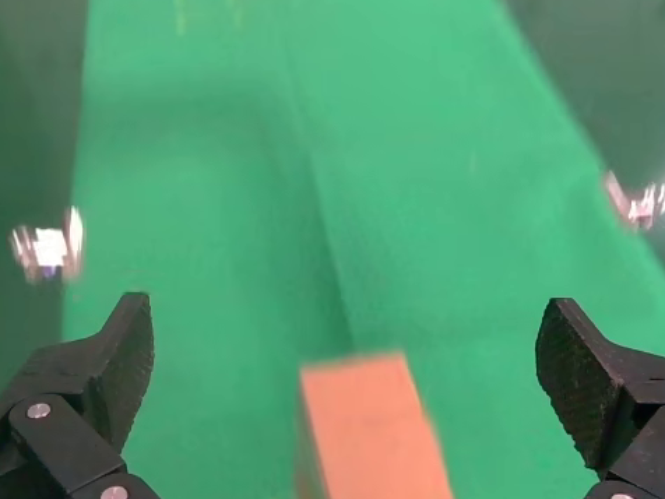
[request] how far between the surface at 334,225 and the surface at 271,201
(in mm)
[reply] Just about 79 millimetres.
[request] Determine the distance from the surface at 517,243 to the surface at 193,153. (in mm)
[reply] Estimated: 388 millimetres.
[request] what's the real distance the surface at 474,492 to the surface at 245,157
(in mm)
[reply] Close to 446 millimetres.
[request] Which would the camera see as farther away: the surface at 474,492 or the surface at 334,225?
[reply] I'd go with the surface at 334,225.
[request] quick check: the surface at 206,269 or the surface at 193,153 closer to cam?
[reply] The surface at 206,269 is closer.
